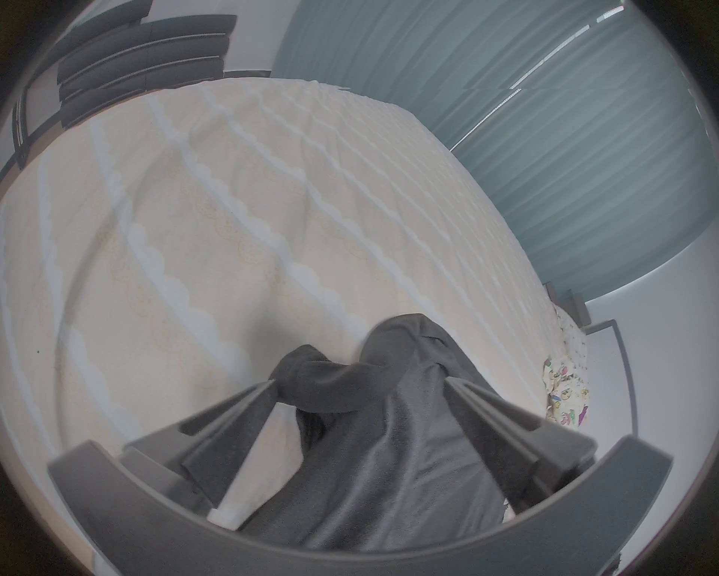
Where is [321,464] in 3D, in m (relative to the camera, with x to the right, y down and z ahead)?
(-0.022, 0.104, 0.089)

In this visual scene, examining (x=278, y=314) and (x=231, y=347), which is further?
(x=278, y=314)

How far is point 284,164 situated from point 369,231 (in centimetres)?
11.8

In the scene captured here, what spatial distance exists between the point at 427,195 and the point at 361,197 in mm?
186

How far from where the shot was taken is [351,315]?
15.3 cm

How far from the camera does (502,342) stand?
0.290 meters

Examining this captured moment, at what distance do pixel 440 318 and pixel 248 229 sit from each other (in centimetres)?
21.1

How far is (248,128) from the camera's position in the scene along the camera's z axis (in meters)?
0.172

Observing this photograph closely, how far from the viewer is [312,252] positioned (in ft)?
0.513

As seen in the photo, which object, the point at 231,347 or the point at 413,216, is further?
the point at 413,216

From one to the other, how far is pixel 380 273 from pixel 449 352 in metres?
0.105

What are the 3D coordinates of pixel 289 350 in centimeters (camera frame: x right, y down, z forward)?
(-4.4, 4.0, 11.8)

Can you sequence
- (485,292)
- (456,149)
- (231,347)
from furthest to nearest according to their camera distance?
1. (456,149)
2. (485,292)
3. (231,347)

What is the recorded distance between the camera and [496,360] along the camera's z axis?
10.11 inches

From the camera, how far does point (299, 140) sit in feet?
0.691

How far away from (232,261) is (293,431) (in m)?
0.117

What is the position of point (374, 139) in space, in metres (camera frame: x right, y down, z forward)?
(0.032, -0.301, 0.335)

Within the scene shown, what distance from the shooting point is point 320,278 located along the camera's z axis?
5.94 inches

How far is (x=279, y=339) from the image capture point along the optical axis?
118 millimetres

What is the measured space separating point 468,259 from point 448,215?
10.3 centimetres

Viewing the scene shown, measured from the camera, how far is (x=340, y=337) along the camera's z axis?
0.141 metres

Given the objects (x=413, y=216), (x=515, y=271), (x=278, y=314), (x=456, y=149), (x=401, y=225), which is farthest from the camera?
(x=456, y=149)

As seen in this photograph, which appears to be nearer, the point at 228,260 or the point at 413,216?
the point at 228,260
